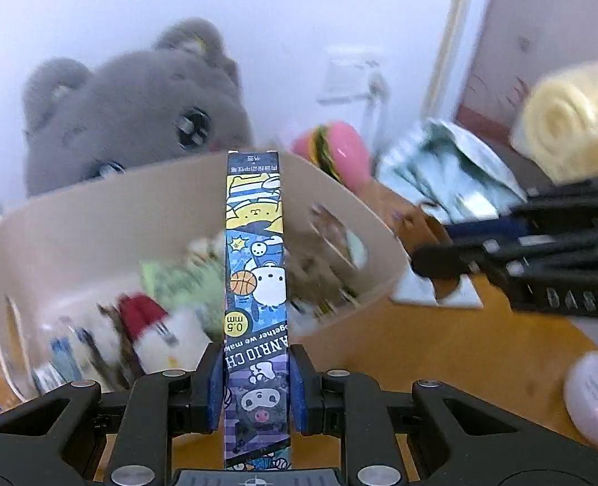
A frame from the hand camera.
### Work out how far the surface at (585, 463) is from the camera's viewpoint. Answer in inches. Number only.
2.1

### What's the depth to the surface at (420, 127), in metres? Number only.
0.748

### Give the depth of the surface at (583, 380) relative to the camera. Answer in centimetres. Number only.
36.8

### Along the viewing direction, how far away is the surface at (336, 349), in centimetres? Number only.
31.2

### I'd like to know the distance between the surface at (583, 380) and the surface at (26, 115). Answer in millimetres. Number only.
617

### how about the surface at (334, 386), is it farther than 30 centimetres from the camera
no

